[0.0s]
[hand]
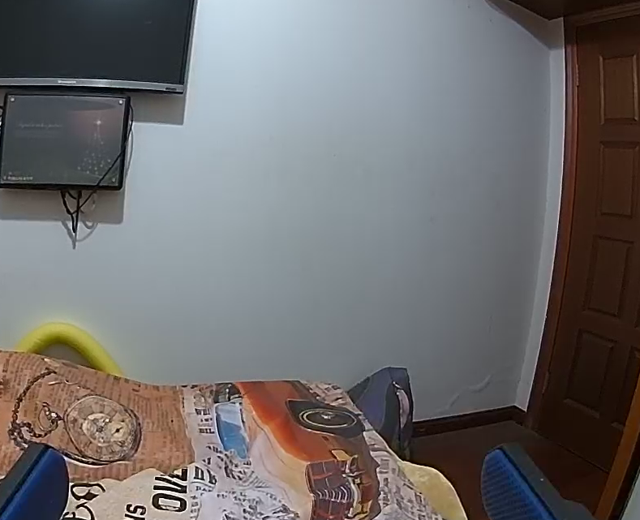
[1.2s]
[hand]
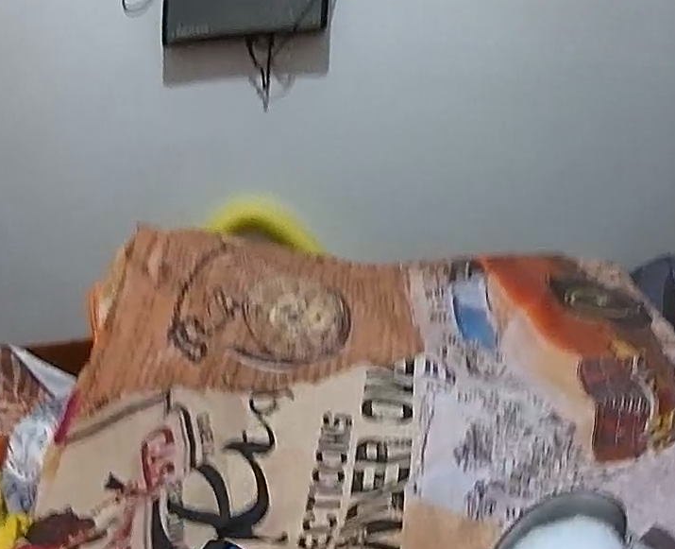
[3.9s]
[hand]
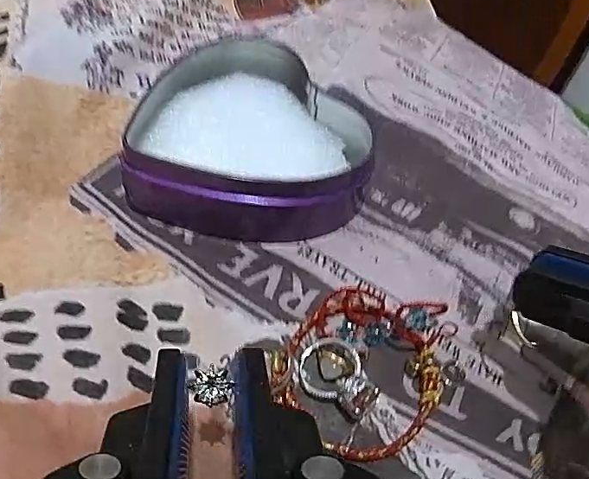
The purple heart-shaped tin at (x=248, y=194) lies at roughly 0.19 m from the camera.
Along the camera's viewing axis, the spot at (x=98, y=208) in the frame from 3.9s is 0.21 m out.
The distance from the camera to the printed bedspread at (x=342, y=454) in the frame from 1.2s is 0.41 m.
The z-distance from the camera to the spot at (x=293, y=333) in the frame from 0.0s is 1.76 m.
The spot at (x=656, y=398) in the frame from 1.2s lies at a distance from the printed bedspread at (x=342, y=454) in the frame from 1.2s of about 0.33 m.
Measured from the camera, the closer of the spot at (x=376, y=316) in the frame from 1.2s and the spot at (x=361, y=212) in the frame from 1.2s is the spot at (x=376, y=316) in the frame from 1.2s.
